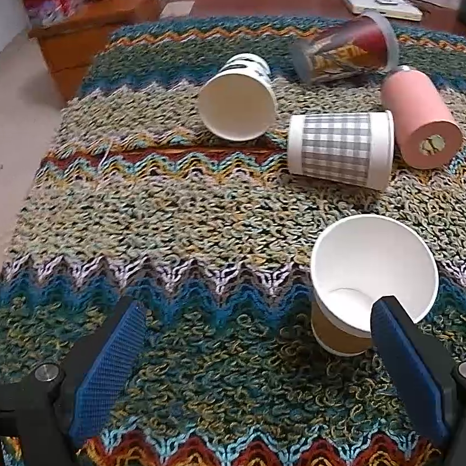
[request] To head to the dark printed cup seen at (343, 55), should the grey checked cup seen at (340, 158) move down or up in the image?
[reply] up
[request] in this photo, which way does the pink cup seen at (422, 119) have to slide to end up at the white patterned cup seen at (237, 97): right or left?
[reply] left
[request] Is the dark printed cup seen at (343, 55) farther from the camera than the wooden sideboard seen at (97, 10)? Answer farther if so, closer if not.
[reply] closer
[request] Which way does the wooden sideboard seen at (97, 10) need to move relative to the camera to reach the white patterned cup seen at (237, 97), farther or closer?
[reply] closer
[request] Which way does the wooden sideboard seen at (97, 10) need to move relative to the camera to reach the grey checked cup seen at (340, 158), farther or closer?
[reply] closer
